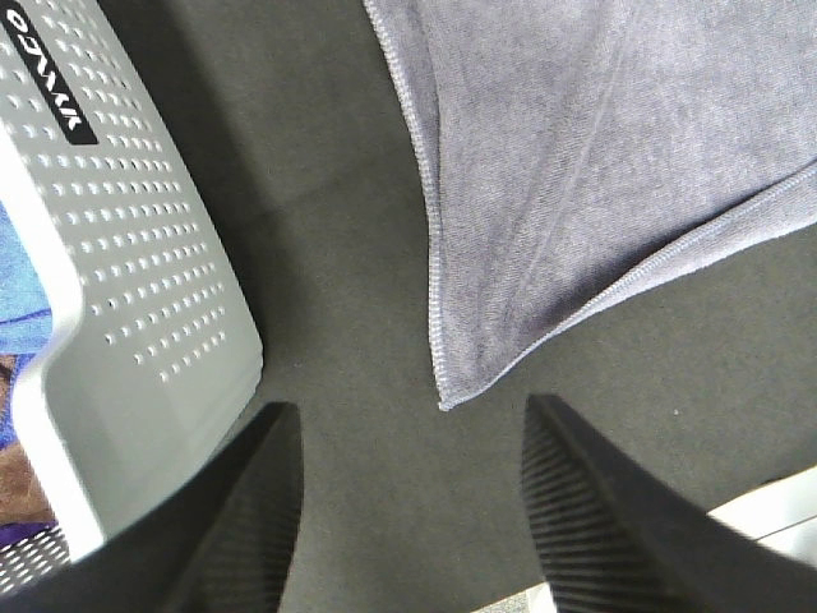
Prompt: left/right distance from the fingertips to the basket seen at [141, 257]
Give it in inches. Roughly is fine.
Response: 4in to the left

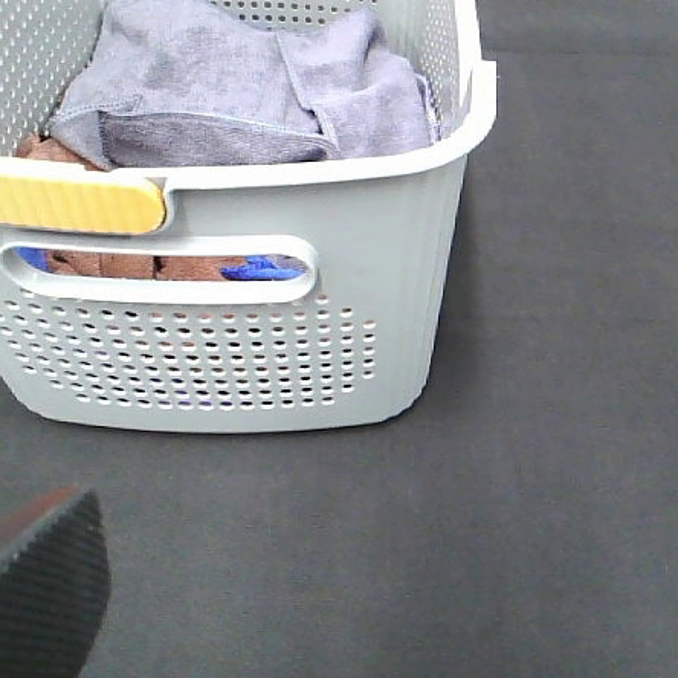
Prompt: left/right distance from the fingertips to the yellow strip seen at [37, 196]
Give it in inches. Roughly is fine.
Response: 5in to the left

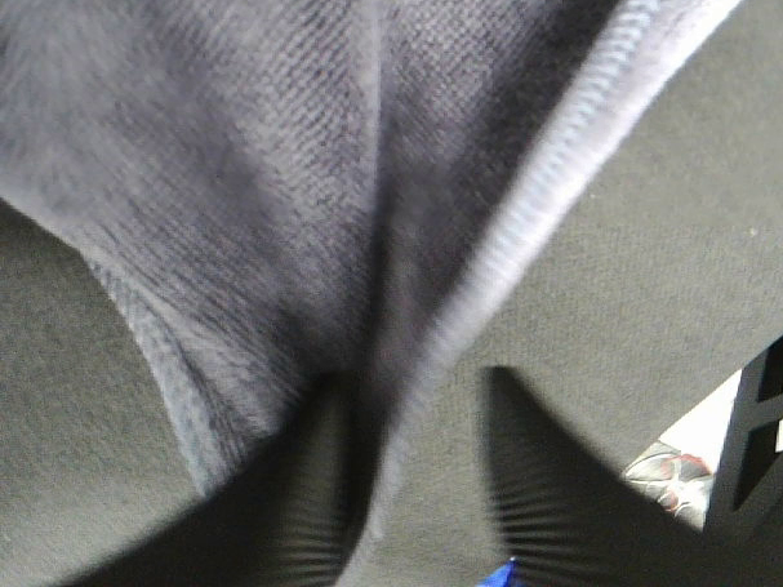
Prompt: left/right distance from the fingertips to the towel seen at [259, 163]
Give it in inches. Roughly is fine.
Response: 1in to the left

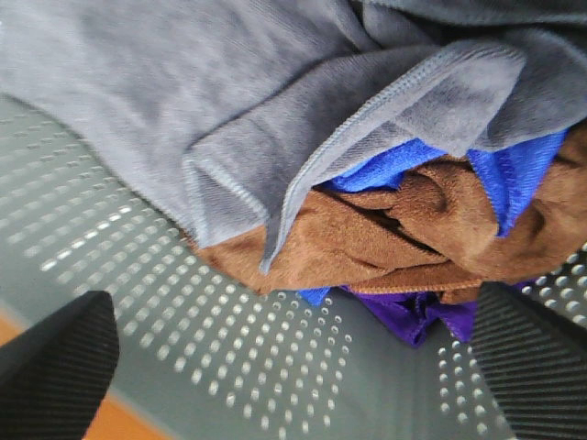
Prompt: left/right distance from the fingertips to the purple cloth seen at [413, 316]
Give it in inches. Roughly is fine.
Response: 3in to the right

